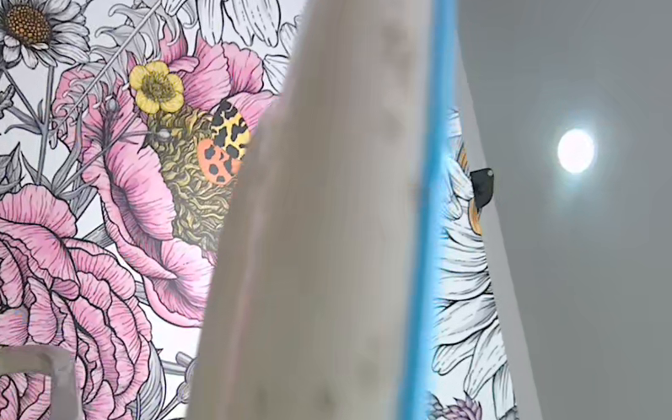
When you look at this picture and think about how far things are from the camera, which would you say is nearer, the spot at pixel (488,402) or the spot at pixel (79,245)?
Answer:
the spot at pixel (79,245)
What's the range from the camera to the spot at pixel (188,126) in centimeters?
Answer:
about 64.2 cm
I need the actual distance from the spot at pixel (29,89) to the spot at pixel (187,98), not the on-screen one. (in centimeters)
Answer:
about 17.5 cm
Measured from the camera, is the spot at pixel (89,385) farther than the spot at pixel (187,98)?
Answer:
no
Distance of the spot at pixel (160,169) from camera < 100 cm?
Answer:
yes
Camera-to-spot at pixel (29,89) range in centimeters?
Answer:
about 56.7 cm
